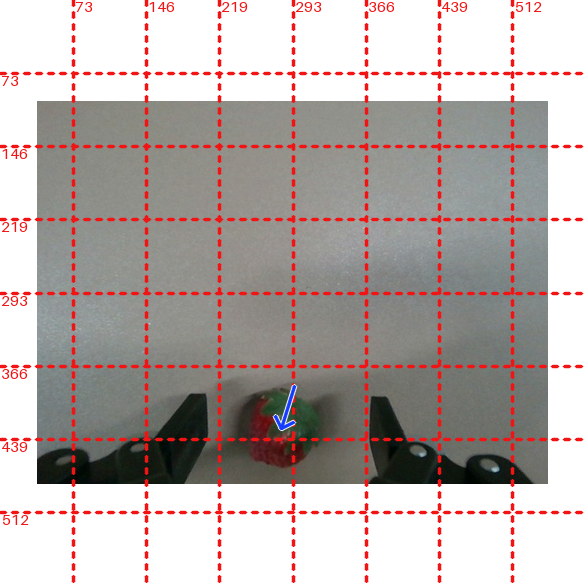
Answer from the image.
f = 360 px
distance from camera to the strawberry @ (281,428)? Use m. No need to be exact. 0.15m
